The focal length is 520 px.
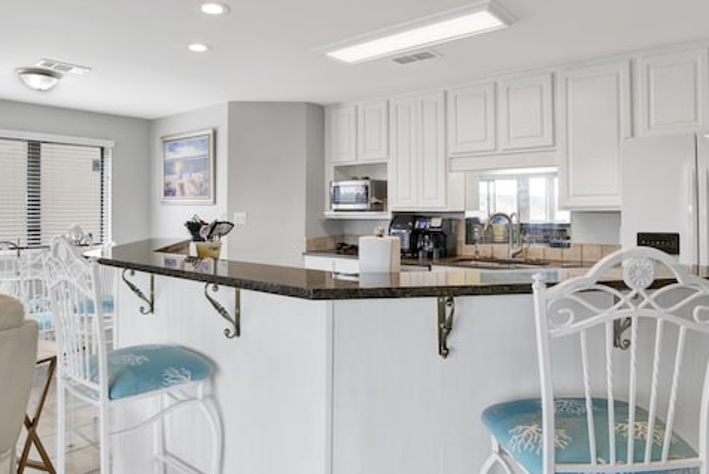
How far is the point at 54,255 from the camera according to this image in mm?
1734

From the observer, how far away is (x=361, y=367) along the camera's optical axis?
1462 millimetres

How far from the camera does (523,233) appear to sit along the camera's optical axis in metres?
4.24

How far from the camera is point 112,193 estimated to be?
5.54 m

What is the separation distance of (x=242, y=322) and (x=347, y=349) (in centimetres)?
46

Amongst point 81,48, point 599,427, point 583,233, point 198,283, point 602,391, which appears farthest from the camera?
point 583,233

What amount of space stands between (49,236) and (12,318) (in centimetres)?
435

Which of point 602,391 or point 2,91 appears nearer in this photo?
point 602,391

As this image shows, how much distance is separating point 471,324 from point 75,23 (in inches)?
104

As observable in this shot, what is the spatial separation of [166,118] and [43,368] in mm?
2793

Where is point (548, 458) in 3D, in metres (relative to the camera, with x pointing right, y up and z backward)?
(0.44, -0.50, -1.22)

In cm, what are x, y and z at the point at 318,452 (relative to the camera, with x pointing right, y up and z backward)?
(-10, -59, -146)

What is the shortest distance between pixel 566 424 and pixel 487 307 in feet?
1.16

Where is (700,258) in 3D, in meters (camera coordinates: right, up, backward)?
(1.90, -0.12, -2.93)

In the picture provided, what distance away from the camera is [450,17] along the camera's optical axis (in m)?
2.68

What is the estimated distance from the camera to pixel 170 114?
5499mm

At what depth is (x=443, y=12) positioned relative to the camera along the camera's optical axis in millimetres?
2643

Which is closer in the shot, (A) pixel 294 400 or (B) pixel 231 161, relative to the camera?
(A) pixel 294 400

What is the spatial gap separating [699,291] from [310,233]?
3877 millimetres

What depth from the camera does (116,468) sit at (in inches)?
91.0

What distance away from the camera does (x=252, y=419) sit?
169 cm

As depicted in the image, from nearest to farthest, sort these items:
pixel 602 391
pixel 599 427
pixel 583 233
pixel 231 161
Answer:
pixel 599 427 < pixel 602 391 < pixel 583 233 < pixel 231 161

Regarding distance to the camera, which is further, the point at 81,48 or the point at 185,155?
the point at 185,155
